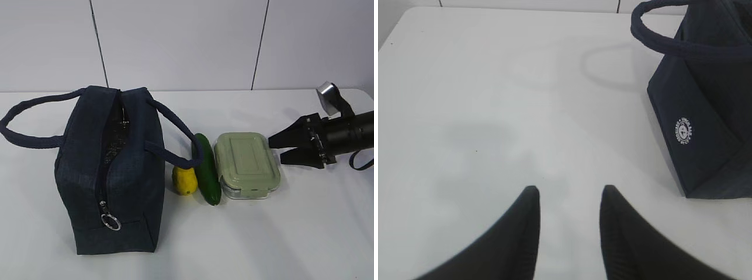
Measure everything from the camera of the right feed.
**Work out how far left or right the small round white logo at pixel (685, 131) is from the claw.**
right 11.2 cm

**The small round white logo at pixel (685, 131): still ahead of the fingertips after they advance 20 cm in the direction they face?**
no

